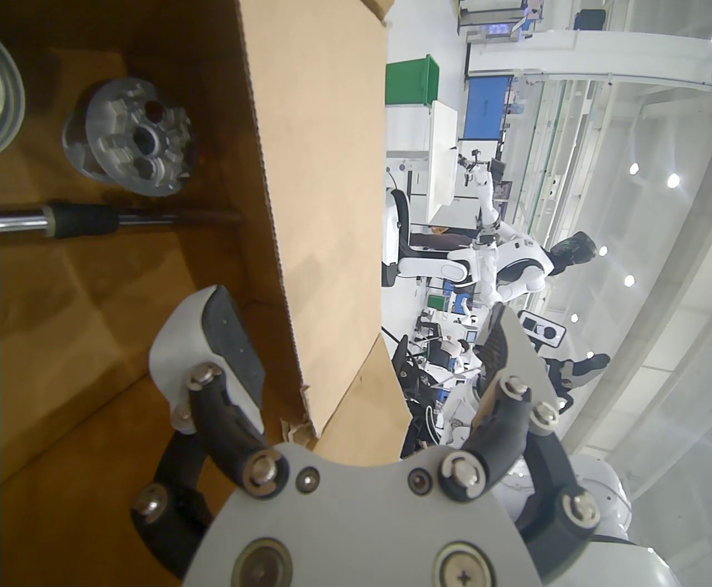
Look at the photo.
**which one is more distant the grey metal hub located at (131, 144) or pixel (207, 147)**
pixel (207, 147)

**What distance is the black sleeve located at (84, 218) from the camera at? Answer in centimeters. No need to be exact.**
14 cm

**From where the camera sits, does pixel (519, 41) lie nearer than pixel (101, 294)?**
no

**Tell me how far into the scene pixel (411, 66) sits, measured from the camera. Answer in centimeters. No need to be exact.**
145 cm

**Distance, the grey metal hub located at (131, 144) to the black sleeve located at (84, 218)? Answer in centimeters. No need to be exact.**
5 cm

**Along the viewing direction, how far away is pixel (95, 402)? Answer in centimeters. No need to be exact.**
17 cm

